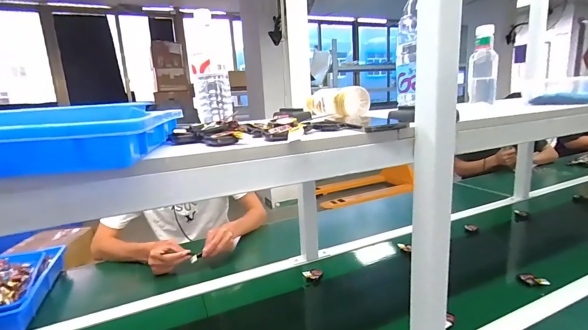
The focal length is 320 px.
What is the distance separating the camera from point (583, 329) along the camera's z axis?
66.2 cm

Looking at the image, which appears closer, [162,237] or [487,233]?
[162,237]

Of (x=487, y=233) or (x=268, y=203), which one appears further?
(x=268, y=203)

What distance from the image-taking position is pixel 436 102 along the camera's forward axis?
1.415 ft

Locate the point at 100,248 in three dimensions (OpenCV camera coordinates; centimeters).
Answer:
(-57.3, 24.8, 94.5)

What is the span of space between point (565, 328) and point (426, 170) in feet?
1.81

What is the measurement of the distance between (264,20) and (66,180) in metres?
2.32

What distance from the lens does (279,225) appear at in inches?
46.29

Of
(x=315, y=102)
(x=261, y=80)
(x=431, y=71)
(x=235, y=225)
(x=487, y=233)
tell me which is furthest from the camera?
(x=261, y=80)

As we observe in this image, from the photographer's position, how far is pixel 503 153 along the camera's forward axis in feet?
4.85

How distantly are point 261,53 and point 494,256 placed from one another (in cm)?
209.3

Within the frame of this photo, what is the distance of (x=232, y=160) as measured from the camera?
40.0cm

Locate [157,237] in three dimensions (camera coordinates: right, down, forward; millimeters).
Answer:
(-465, 249, 1088)

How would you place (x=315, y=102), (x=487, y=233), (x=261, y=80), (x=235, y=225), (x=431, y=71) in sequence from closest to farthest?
(x=431, y=71) < (x=315, y=102) < (x=235, y=225) < (x=487, y=233) < (x=261, y=80)

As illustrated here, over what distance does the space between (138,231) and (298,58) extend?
0.76 meters

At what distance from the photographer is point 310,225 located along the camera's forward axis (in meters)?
0.86

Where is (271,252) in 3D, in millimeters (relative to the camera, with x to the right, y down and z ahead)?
(-81, 314, 1148)

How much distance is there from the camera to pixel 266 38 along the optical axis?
247.6 cm

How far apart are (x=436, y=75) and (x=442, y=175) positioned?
0.14 m

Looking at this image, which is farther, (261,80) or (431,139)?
(261,80)

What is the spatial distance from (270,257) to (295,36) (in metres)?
0.74

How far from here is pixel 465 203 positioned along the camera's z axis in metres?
1.30

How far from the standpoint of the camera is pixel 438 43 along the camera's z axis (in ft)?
1.36
